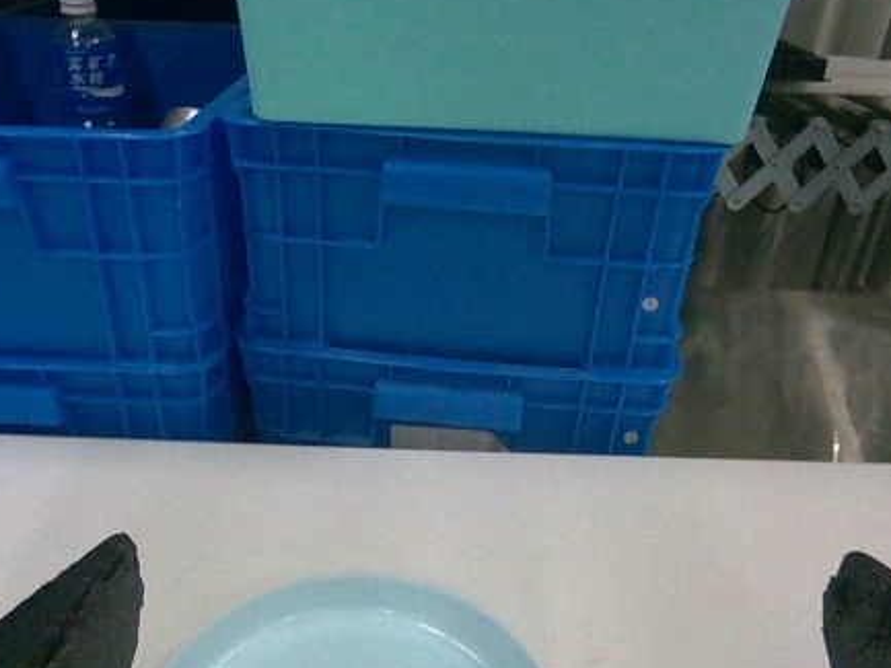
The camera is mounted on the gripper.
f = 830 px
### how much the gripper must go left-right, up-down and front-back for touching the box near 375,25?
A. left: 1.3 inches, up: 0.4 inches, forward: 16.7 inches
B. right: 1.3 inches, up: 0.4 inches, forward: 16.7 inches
A

